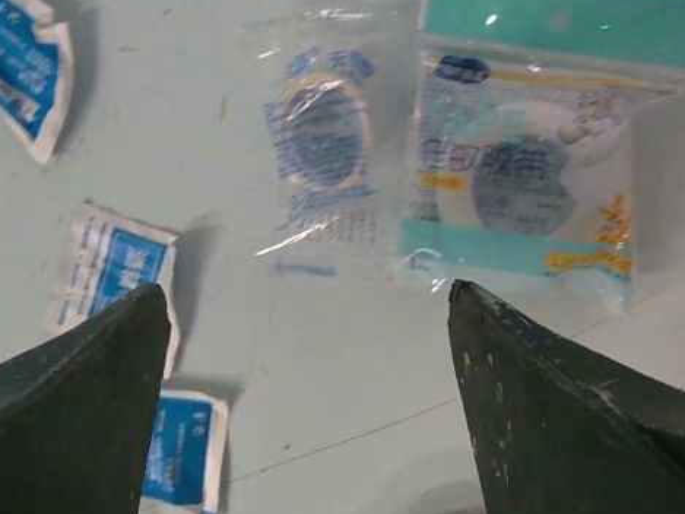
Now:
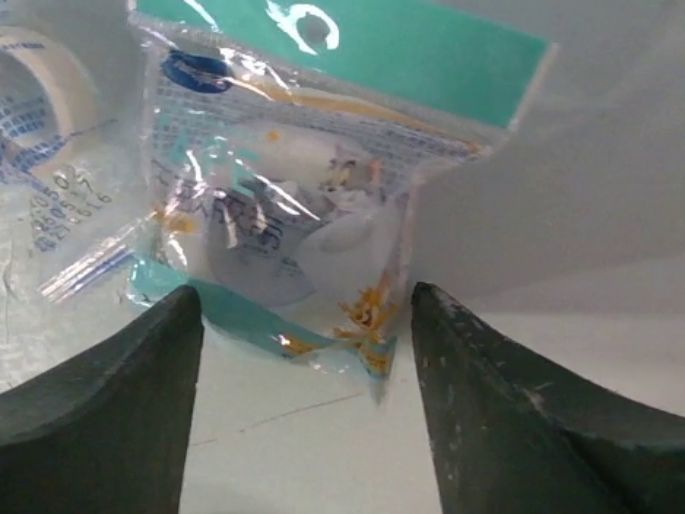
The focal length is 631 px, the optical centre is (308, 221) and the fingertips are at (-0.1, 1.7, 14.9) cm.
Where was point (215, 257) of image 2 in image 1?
[482, 205]
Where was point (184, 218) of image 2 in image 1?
[456, 176]
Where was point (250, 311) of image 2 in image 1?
[515, 244]
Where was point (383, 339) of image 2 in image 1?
[627, 242]
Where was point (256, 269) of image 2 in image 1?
[520, 205]
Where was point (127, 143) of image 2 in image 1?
[400, 143]
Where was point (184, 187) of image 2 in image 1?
[457, 151]
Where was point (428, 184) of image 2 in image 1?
[647, 115]
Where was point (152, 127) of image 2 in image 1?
[425, 117]
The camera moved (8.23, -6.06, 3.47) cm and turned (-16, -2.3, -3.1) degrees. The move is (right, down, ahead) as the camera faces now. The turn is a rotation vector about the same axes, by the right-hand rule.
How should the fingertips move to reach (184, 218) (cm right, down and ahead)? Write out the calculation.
In image 1: (456, 176)
Lens distortion: small
Corrected for the turn = (456, 176) rotated by (16, 2.3, 3.1) degrees = (500, -1)
Disparity in x = 500 − 184 = 316 px
Pixels from centre = 500 − 308 = 192 px
Depth = (focal length × move right − pixels from centre × move ahead) / disparity = (631 × 8.23 − 192 × 3.47) / 316 = (5193.13 − 666.24) / 316 = 4526.89 / 316 = 14.3 cm
Right of the camera = (x − centre x) × depth / focal length = (184 − 308) × 14.3 / 631 = -2.8 cm
Down from the camera = (y − centre y) × depth / focal length = (218 − 221) × 14.3 / 631 = -0.1 cm
From the fingertips = (right, down, depth) − fingertips = (-2.8, -0.1, 14.3) − (-0.1, 1.7, 14.9) = (-2.7, -1.8, -0.6) cm
Between the fingers? maybe
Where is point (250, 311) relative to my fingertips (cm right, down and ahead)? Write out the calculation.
In image 1: (515, 244)
Lens distortion: small
Corrected for the turn = (515, 244) rotated by (16, 2.3, 3.1) degrees = (553, 76)
Disparity in x = 553 − 250 = 303 px
Pixels from centre = 553 − 308 = 245 px
Depth = (focal length × move right − pixels from centre × move ahead) / disparity = (631 × 8.23 − 245 × 3.47) / 303 = (5193.13 − 850.15) / 303 = 4342.98 / 303 = 14.3 cm
Right of the camera = (x − centre x) × depth / focal length = (250 − 308) × 14.3 / 631 = -1.3 cm
Down from the camera = (y − centre y) × depth / focal length = (311 − 221) × 14.3 / 631 = 2.0 cm
From the fingertips = (right, down, depth) − fingertips = (-1.3, 2.0, 14.3) − (-0.1, 1.7, 14.9) = (-1.2, 0.3, -0.6) cm
Between the fingers? yes
